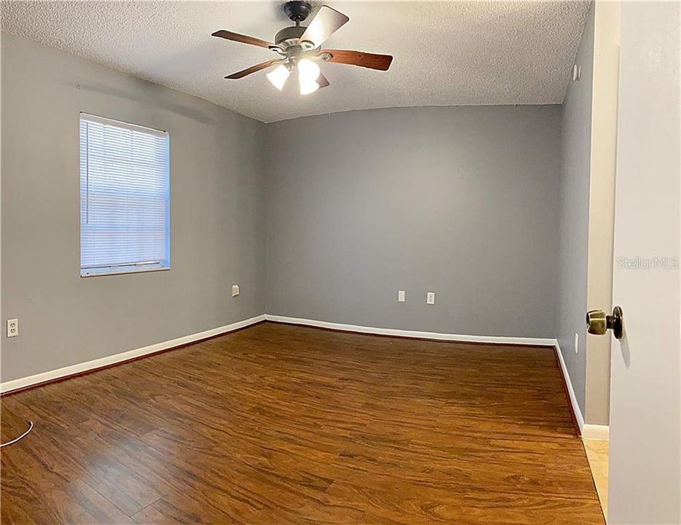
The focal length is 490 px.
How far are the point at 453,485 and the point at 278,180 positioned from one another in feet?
13.7

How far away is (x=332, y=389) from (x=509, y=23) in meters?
2.58

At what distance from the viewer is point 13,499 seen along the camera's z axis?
195 cm

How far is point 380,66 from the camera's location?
2885 mm

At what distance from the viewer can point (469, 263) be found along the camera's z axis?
16.0 feet

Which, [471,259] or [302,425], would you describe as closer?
[302,425]

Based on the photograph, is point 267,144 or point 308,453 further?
point 267,144

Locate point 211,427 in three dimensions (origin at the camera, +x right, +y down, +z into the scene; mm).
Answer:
(-710, 905, 2695)

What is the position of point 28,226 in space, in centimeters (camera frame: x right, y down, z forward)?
(-207, -24, 326)

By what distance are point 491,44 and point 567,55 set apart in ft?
1.94

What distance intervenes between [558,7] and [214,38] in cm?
209

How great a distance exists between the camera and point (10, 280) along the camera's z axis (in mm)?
3186

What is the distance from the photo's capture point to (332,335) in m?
5.14

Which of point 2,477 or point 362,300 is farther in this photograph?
point 362,300

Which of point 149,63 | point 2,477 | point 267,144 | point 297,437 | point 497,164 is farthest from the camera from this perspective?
point 267,144

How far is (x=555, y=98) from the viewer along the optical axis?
4.43 m

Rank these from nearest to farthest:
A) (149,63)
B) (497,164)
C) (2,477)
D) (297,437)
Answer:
(2,477)
(297,437)
(149,63)
(497,164)

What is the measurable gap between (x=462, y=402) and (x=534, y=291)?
203 cm

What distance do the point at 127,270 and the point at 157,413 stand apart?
1.53 m

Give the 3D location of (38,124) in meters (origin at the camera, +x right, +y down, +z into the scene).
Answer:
(-2.03, -0.93, 3.31)

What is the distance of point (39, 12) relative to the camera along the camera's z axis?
285cm

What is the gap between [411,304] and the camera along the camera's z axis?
5.07m

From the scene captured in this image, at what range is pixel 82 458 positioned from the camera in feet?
7.57
